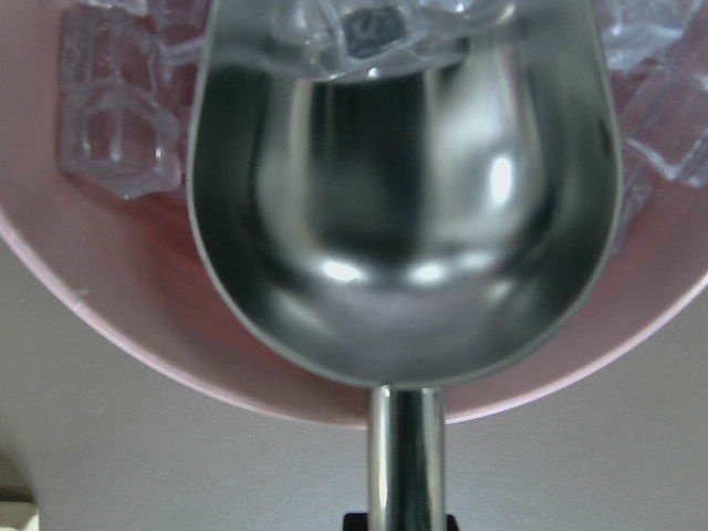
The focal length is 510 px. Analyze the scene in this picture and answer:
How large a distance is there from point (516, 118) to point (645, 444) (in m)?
0.208

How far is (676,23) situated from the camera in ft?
0.480

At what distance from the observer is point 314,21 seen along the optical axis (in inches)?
5.40

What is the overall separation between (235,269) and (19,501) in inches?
7.52

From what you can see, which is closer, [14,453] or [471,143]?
[471,143]

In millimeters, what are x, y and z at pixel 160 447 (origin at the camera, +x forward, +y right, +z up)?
(226, -86, -81)

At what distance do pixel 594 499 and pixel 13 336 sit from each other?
0.281 meters

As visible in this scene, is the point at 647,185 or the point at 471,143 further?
the point at 647,185

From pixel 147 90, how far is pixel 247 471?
169mm

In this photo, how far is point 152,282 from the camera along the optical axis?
0.451 ft

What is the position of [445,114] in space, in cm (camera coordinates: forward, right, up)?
(13.6, 2.4, 4.0)

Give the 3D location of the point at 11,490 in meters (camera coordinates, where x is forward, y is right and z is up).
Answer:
(0.223, -0.151, -0.099)

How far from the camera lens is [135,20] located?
0.150 m

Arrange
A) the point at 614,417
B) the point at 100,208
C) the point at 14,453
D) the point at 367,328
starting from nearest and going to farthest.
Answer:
the point at 367,328 → the point at 100,208 → the point at 14,453 → the point at 614,417

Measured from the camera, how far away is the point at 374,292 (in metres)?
0.123

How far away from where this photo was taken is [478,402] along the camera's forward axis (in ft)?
0.460

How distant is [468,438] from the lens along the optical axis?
0.243 meters

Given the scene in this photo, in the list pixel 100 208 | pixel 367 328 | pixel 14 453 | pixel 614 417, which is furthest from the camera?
pixel 614 417

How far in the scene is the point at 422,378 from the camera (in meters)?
0.108

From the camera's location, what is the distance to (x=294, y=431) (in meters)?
0.232

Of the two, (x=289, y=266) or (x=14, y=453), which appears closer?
(x=289, y=266)

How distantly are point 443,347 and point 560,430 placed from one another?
0.168 m
